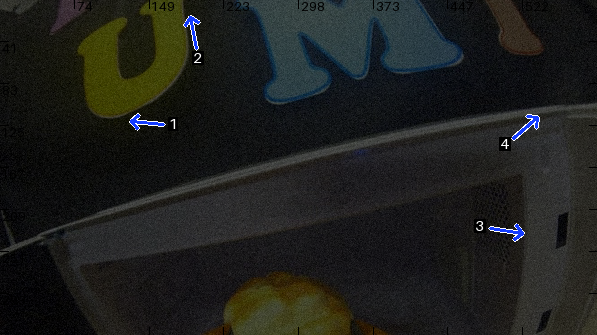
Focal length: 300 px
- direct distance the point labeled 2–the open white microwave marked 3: 59 cm
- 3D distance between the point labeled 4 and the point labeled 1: 56 cm
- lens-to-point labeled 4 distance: 10 cm
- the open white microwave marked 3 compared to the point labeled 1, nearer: the open white microwave marked 3
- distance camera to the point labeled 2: 46 cm
